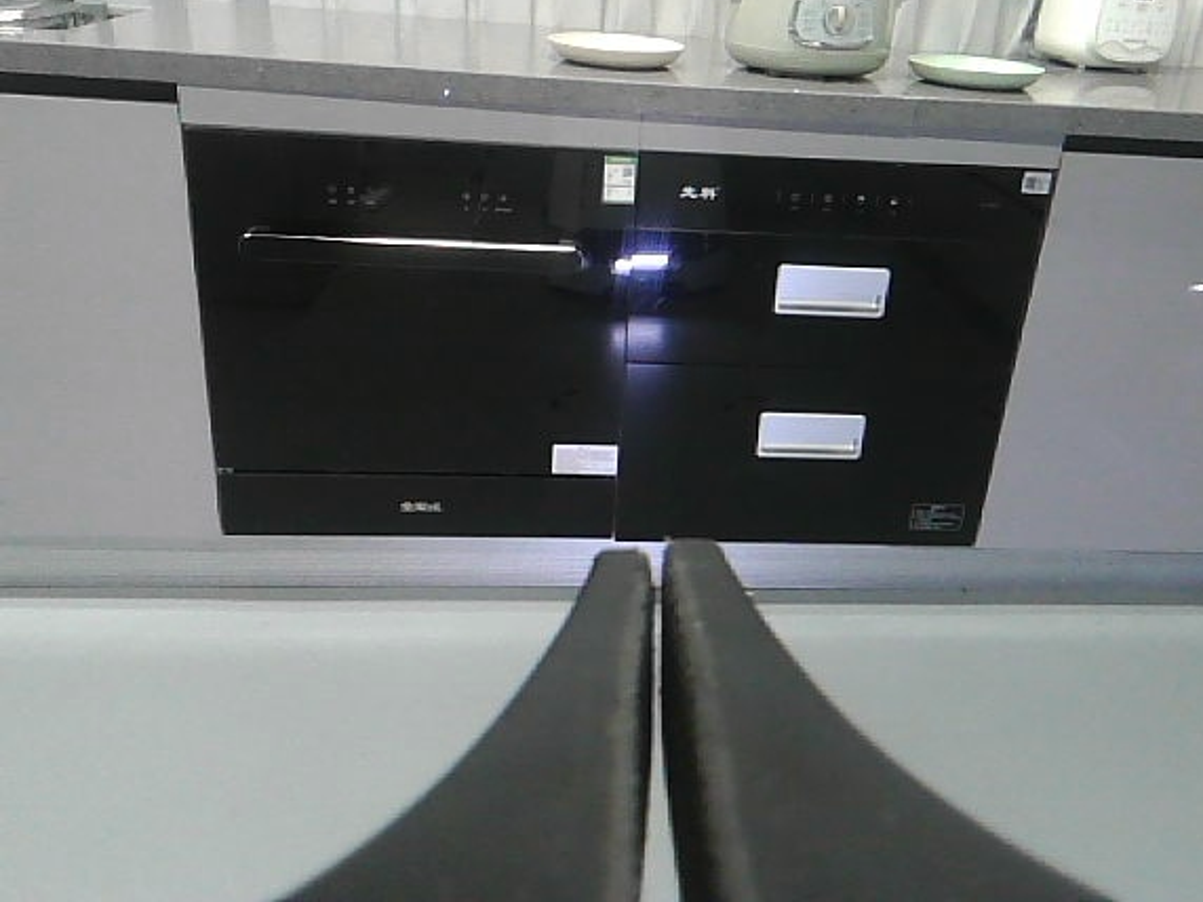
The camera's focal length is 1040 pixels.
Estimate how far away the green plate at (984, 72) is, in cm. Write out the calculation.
True size ≈ 18.1 cm
Opposite edges: (910, 68), (1040, 76)
Apparent size = √((1040 − 910)² + (76 − 68)²) = 130 px
Depth = focal length × true size ÷ apparent size = 1040 × 18.1 ÷ 130 = 144.8 cm
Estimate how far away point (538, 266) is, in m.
1.44
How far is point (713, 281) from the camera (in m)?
1.48
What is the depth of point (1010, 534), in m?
1.70
